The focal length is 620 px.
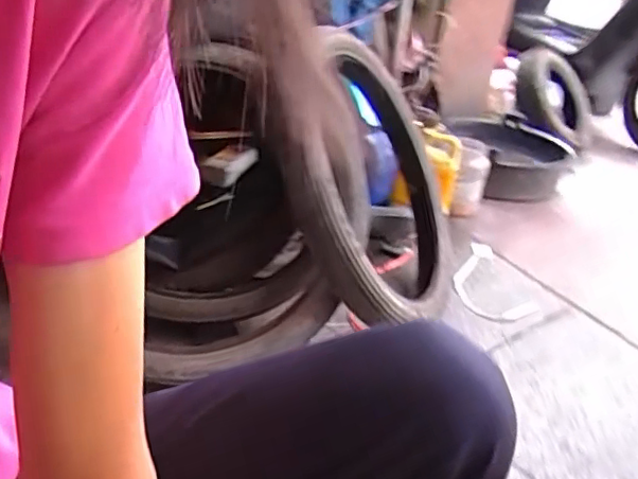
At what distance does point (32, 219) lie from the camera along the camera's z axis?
241 mm

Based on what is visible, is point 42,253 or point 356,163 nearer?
point 42,253

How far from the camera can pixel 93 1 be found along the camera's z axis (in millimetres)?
218

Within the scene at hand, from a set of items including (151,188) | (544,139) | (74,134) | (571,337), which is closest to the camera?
(74,134)

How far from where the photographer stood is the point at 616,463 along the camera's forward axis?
3.031ft

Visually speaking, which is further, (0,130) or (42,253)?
(42,253)

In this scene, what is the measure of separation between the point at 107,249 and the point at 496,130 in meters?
2.049

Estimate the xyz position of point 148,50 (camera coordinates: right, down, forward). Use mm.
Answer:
(-67, -74, 242)

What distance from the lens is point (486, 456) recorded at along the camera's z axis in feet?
1.022

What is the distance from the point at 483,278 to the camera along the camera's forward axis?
55.93 inches

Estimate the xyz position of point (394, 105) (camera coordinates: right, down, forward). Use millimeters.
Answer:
(167, -295, 1358)

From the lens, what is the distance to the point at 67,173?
0.794 feet

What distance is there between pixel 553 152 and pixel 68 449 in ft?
6.701

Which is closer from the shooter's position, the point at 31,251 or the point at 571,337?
the point at 31,251

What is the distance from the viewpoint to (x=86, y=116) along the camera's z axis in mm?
237

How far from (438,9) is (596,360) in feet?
3.491

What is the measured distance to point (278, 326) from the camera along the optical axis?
3.158 feet

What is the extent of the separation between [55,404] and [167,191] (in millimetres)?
105

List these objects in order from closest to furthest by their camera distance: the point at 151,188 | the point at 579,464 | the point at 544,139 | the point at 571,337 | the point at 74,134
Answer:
the point at 74,134
the point at 151,188
the point at 579,464
the point at 571,337
the point at 544,139

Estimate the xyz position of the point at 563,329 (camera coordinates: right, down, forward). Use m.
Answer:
(0.490, 0.180, 1.240)

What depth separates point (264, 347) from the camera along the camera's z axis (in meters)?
0.955

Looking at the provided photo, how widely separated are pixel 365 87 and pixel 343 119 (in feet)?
1.041

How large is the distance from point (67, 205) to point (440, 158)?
1.400 metres
